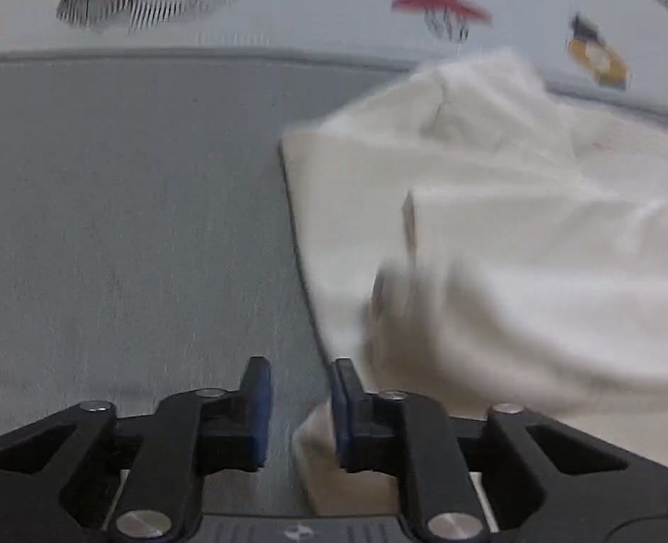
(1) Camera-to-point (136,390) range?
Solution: 22.3cm
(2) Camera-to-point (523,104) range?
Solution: 30.5cm
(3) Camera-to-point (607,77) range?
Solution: 36.8cm
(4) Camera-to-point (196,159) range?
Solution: 27.3cm
